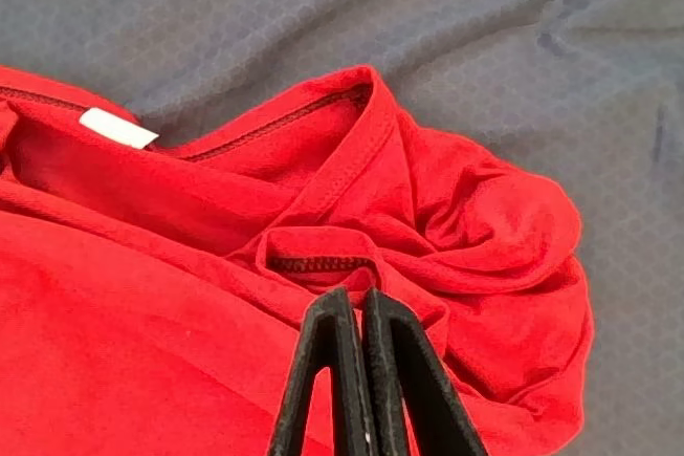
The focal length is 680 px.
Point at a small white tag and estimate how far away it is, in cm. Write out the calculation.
Position in the image: (102, 121)
Edges: (82, 113), (149, 143)
Size in the image = sqrt((149 - 82)^2 + (143 - 113)^2) = 73 px
True size ≈ 3.0 cm
Distance from the camera = focal length * true size / size in the image = 680 * 3.0 / 73 = 27.9 cm
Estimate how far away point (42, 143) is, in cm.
28.6
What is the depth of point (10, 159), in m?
0.285
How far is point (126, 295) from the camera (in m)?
0.237
